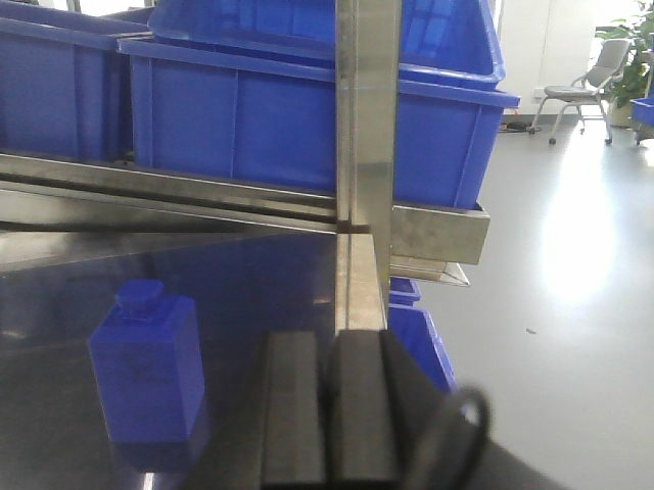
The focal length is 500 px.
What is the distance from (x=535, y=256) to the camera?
80.86 inches

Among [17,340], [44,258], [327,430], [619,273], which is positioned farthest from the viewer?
[619,273]

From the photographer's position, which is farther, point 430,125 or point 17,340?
point 430,125

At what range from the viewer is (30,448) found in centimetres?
28.2

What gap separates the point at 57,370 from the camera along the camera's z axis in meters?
0.346

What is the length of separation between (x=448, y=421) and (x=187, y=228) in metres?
0.542

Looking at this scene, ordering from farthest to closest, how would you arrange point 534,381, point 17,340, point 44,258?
1. point 534,381
2. point 44,258
3. point 17,340

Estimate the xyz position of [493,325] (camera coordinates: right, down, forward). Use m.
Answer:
(0.517, 0.303, 1.609)

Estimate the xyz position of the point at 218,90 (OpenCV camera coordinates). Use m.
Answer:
(-0.127, -0.161, 0.594)

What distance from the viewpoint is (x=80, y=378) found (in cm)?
33.8

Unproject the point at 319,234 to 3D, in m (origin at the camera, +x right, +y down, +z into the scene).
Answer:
(-0.010, 0.006, 0.569)

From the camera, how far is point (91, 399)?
0.319 meters

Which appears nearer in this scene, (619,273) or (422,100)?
(422,100)

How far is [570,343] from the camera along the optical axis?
1515 mm

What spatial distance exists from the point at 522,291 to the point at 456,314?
304 mm

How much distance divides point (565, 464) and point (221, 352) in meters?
1.040

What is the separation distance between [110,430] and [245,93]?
41.1cm

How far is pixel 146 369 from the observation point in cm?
26.8

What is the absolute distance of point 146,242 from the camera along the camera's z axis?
551 mm

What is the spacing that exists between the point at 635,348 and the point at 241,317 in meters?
1.461

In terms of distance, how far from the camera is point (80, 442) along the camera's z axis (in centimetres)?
28.6

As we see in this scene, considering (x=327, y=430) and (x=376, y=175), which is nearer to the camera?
(x=327, y=430)
